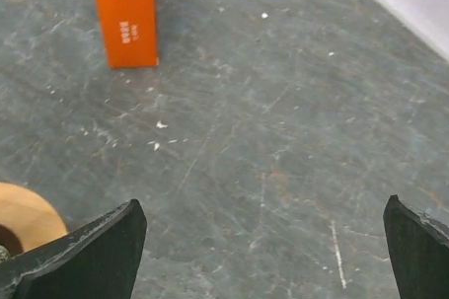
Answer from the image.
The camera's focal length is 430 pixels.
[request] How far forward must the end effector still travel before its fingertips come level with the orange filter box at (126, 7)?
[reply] 27.0 cm
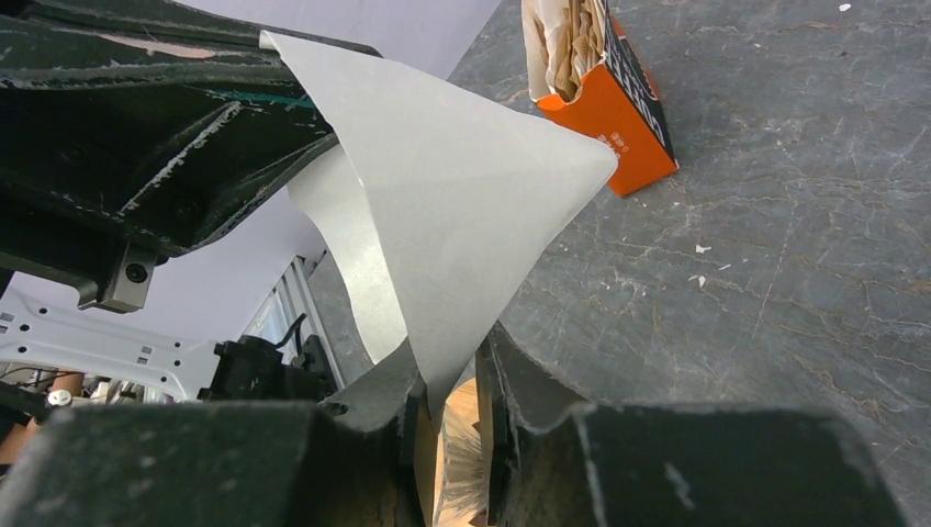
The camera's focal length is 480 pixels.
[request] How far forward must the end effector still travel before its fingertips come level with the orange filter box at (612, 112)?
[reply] 20.7 cm
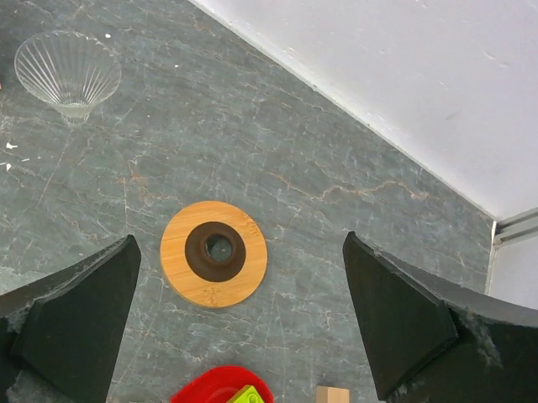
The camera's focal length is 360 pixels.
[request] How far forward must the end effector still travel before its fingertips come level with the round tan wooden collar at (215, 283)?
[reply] 9.5 cm
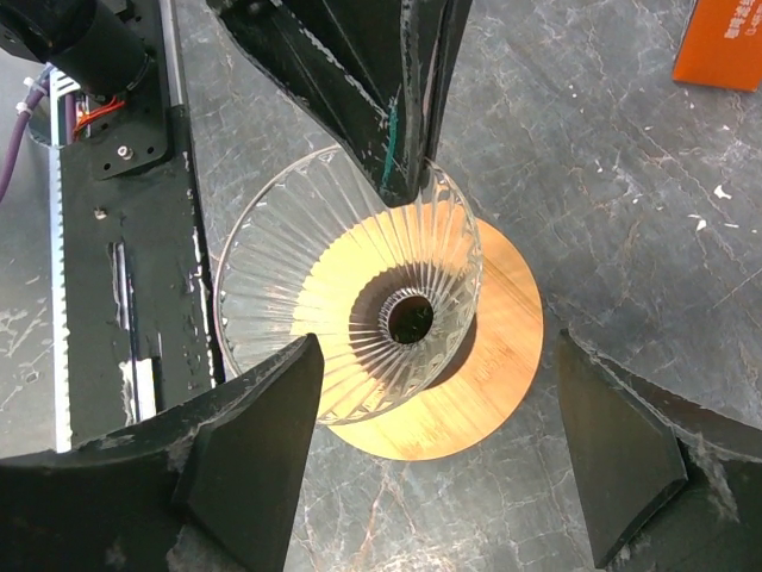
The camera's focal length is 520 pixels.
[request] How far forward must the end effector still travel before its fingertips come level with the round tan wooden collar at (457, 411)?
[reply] 1.9 cm
